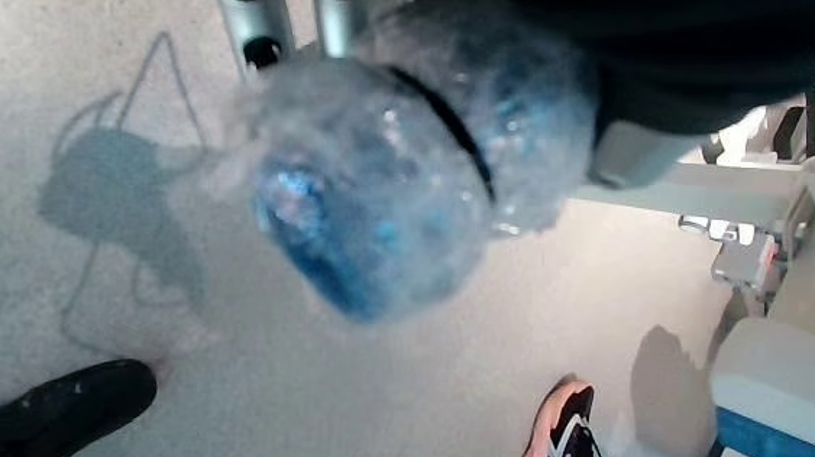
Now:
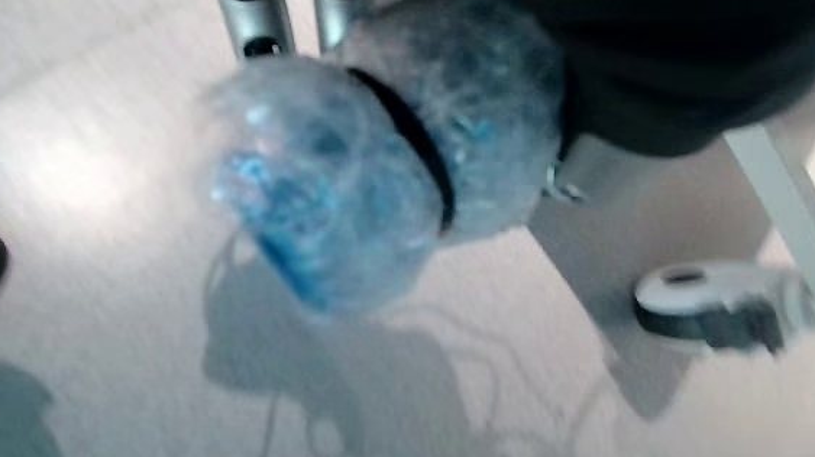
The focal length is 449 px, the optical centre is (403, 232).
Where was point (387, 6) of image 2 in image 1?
on the gripper
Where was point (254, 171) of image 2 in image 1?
moved
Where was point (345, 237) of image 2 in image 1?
moved
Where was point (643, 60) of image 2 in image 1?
on the gripper
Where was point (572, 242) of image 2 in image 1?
hidden
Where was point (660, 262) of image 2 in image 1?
hidden
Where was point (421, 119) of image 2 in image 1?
moved
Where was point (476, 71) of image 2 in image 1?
moved
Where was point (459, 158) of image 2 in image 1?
moved
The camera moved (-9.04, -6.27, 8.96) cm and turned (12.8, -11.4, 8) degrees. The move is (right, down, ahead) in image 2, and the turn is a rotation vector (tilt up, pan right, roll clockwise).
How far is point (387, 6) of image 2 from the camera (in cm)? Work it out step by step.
In image 1: it moves with the camera, so can't triangulate
Depth ≈ 9.2 cm
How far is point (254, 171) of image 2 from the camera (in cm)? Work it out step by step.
In image 1: it moved, so can't triangulate
Depth ≈ 6.5 cm
